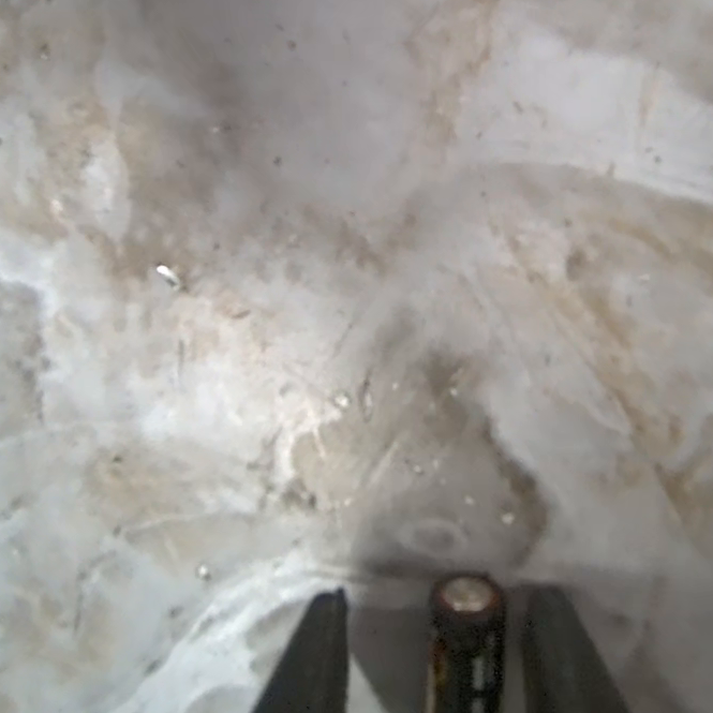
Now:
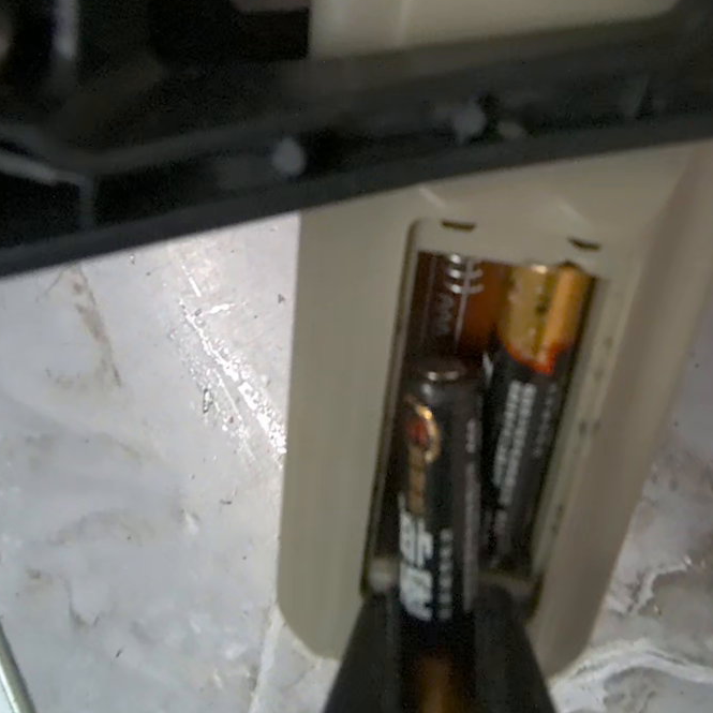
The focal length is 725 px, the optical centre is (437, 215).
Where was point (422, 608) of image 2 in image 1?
moved
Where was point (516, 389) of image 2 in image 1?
moved
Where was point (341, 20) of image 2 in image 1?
moved
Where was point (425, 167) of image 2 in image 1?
moved
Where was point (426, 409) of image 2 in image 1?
moved
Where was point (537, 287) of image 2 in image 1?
moved
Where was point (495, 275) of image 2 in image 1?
moved
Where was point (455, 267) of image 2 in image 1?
moved
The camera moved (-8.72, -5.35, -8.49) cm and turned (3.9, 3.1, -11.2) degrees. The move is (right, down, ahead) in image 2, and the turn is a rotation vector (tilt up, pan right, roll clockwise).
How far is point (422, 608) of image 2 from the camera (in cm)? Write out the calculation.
Same point in image 1: it moved, so can't triangulate
Estimated depth: about 8.9 cm
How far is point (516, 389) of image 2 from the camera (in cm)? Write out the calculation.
Same point in image 1: it moved, so can't triangulate
Estimated depth: about 8.5 cm
